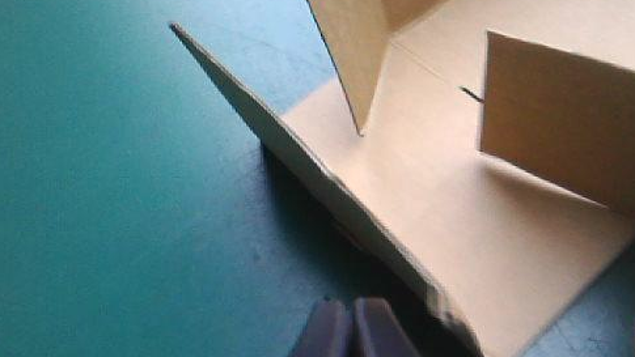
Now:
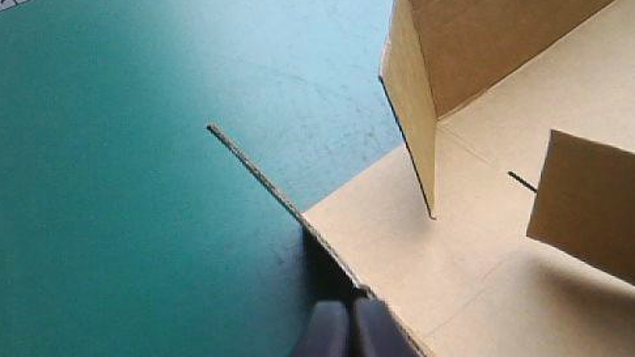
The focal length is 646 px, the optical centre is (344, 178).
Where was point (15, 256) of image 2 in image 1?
out of view
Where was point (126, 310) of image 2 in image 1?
[93, 318]
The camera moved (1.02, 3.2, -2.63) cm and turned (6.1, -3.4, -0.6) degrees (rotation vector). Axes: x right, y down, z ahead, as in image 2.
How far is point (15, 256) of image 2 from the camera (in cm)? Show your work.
In image 1: out of view, so can't triangulate
Estimated depth ≈ 38.7 cm
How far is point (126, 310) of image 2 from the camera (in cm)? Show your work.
In image 1: (93, 318)
Lens distortion: small
Corrected for the turn = (93, 318) rotated by (-6.1, 3.4, 0.6) degrees = (128, 386)
Disparity in y = 386 - 310 = 76 px
Pixels from centre = 386 - 178 = 208 px
Depth = (focal length × move down - pixels from centre × move ahead) / disparity = (646 × 3.2 - 208 × (-2.63)) / 76 = (2067.2 - (-547.04)) / 76 = 2614.24 / 76 = 34.4 cm
